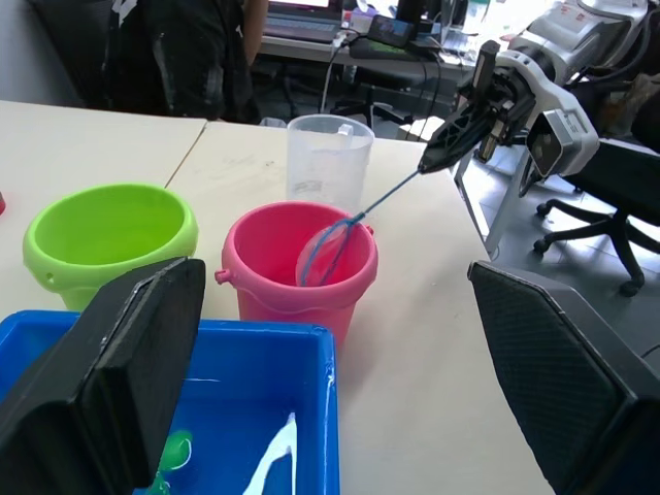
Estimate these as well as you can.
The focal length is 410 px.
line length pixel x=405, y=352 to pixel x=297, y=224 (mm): 143
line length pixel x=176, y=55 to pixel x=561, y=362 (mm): 998
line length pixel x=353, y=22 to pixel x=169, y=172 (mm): 966
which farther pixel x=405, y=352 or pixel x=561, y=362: pixel x=405, y=352
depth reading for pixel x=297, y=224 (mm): 347
